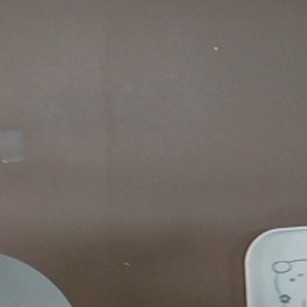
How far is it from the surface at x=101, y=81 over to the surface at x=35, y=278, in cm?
As the crow flies, the surface at x=101, y=81 to the surface at x=35, y=278 is 36.5 centimetres.

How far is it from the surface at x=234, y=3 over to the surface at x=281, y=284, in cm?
As the crow flies, the surface at x=234, y=3 to the surface at x=281, y=284 is 27.4 centimetres.

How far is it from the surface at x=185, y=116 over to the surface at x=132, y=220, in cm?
As the crow flies, the surface at x=185, y=116 to the surface at x=132, y=220 is 11.2 centimetres.

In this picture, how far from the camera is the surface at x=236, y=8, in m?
From where the picture was taken, the surface at x=236, y=8 is about 0.536 metres away.

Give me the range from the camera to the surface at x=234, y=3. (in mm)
Seen from the camera, the surface at x=234, y=3 lies at a depth of 536 millimetres.

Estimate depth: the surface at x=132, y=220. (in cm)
The estimated depth of the surface at x=132, y=220 from the camera is 52.5 centimetres.

